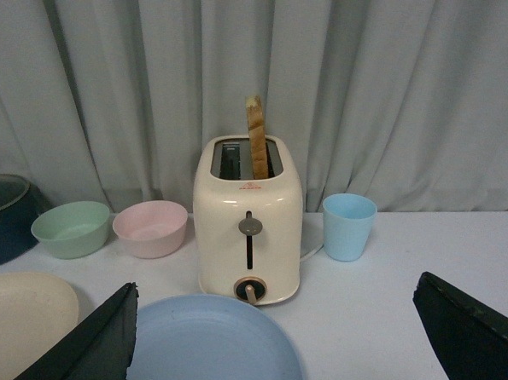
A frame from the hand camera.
**Where do I need to move, side to side and up and down, to be pointing at the blue plate located at (x=213, y=353)?
A) right: 3.2 cm; up: 25.3 cm
B) left: 3.2 cm; up: 25.3 cm
C) right: 3.2 cm; down: 25.3 cm
D) left: 3.2 cm; down: 25.3 cm**
D

**Tell me how far into the scene the blue plate located at (x=213, y=353) sits, measured from the camera.
A) 37.1 cm
B) 54.0 cm**
A

